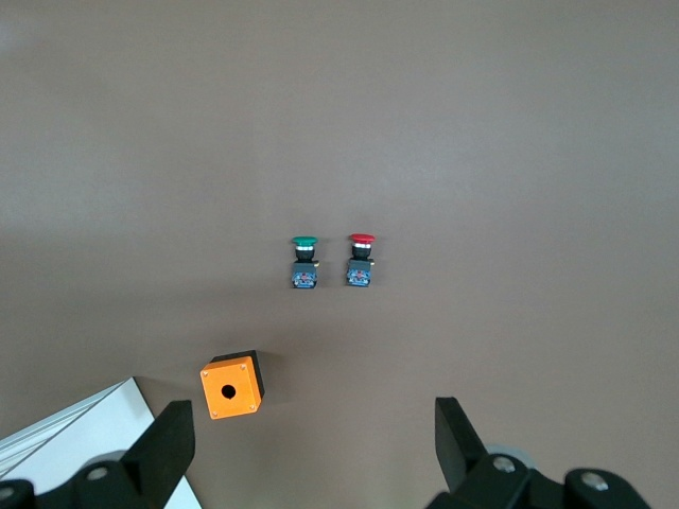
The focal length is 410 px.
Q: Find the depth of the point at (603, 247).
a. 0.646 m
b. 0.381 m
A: a
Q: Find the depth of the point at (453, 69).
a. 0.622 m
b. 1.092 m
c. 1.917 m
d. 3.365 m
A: a
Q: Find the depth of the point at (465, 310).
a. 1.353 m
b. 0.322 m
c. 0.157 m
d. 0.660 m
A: d
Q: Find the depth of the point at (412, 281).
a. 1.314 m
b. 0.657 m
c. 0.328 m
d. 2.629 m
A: b
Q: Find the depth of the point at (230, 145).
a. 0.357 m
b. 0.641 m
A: b
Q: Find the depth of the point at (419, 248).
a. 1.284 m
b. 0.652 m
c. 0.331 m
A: b
